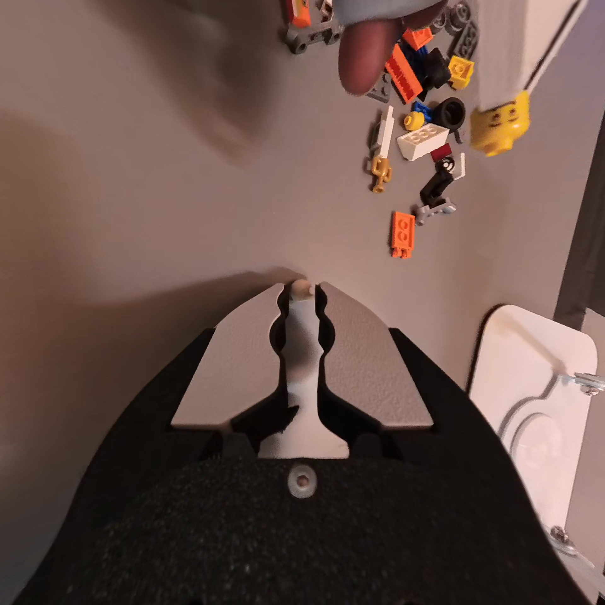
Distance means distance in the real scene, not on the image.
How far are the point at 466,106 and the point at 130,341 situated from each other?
0.28 meters

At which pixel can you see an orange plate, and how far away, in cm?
(403, 233), 17.1 cm

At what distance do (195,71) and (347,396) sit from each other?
16.9 cm

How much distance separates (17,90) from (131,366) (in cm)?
12.7

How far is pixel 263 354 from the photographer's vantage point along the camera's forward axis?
0.08 meters

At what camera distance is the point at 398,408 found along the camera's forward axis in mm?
67

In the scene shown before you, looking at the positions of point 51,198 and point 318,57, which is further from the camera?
point 318,57

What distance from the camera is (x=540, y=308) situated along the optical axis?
231mm

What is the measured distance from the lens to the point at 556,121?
228 mm

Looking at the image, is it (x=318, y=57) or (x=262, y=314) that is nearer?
(x=262, y=314)

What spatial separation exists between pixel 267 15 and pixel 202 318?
0.558ft

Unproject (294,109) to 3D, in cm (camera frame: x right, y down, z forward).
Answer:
(-0.5, -11.2, 14.7)

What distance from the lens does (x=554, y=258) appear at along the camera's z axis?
0.769ft

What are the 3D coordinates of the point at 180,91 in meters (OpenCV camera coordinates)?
(-0.061, -0.106, 0.127)

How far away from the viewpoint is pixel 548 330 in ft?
0.75

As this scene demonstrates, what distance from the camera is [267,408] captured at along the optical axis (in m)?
0.07

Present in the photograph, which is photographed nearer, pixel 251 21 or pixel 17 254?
pixel 17 254

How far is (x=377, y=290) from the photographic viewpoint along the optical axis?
0.17 m
